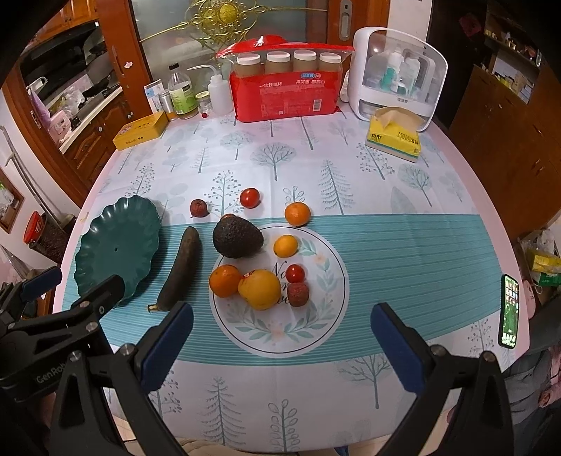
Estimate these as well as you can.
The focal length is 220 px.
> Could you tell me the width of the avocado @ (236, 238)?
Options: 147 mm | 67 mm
67 mm
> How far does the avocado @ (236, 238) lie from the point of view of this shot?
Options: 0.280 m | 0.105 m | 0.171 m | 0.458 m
0.280 m
